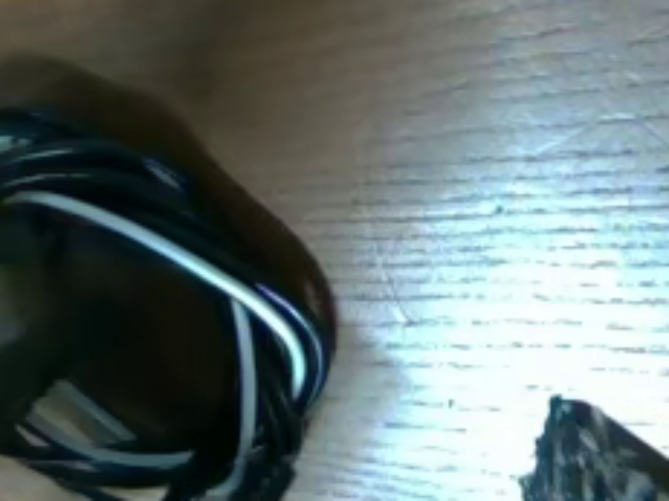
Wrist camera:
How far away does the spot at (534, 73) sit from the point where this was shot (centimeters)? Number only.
18.0
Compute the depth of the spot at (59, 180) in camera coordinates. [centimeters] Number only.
21.7
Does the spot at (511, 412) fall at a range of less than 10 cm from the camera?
no
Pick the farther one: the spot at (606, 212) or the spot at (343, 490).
spot at (343, 490)
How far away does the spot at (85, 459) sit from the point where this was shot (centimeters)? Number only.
24.8
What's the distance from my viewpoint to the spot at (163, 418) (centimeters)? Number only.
24.9
